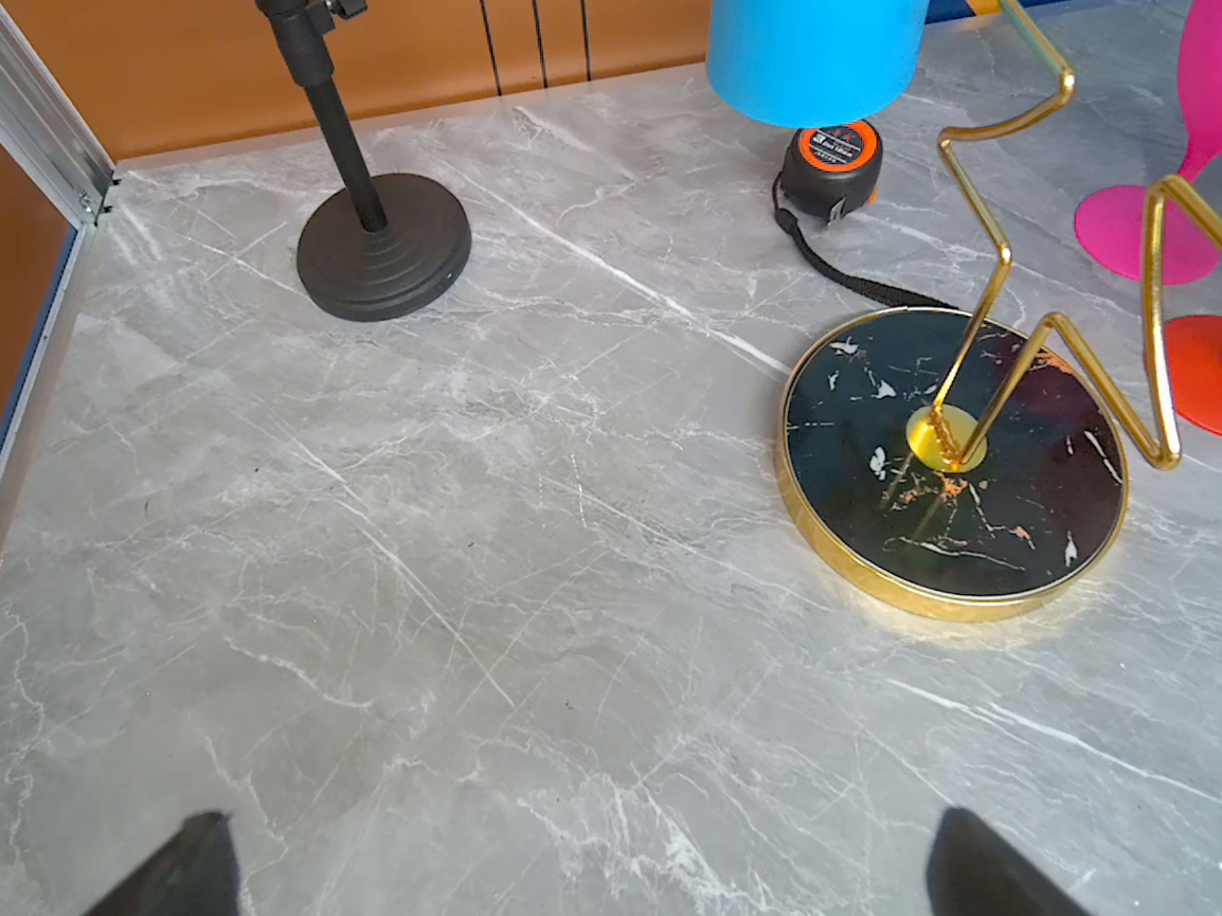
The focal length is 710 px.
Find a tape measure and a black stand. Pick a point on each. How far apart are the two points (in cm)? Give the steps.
Tape measure: at (832, 155), depth: about 42.2 cm
Black stand: at (388, 234), depth: about 44.4 cm
Offset in the image plane: about 27.2 cm
Depth offset = 44.4 - 42.2 = 2.2 cm
Straight-line distance = sqrt(offset in the image plane^2 + depth offset^2) = sqrt(27.2^2 + 2.2^2) = 27.3 cm
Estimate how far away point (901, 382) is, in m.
0.358
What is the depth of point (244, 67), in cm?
53.4
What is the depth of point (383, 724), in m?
0.318
